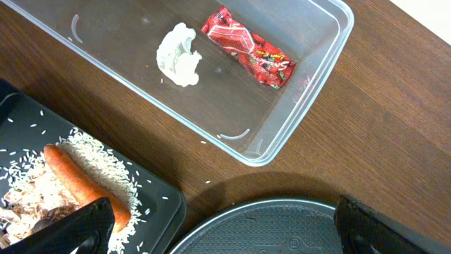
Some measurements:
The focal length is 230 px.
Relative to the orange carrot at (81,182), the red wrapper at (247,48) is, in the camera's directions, 187 mm to the right, 165 mm up and 55 mm forward.
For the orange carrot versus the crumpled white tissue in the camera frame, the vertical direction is down.
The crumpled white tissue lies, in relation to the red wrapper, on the left side of it in the image.
